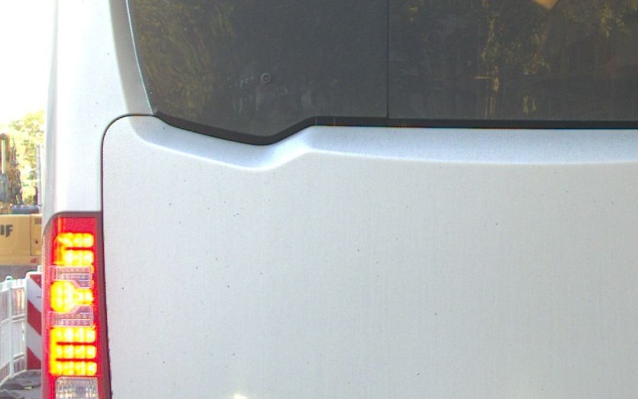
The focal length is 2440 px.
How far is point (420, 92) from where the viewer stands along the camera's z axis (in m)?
6.27

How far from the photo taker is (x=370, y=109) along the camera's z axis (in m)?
6.26

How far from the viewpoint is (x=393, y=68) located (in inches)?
247

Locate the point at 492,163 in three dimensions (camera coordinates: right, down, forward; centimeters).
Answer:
(44, -9, 627)

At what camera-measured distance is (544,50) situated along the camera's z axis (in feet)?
20.8

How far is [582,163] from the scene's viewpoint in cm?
630

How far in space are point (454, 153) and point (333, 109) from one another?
0.33 meters

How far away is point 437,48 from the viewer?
6.28m

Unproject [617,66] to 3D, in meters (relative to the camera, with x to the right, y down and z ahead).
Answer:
(0.77, -0.34, 6.26)

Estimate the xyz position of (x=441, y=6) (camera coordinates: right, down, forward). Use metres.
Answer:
(0.32, -0.49, 6.29)

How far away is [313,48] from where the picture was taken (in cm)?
627

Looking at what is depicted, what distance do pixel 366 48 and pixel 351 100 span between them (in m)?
0.14

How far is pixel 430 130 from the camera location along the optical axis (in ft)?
20.6

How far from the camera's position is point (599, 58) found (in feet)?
20.6
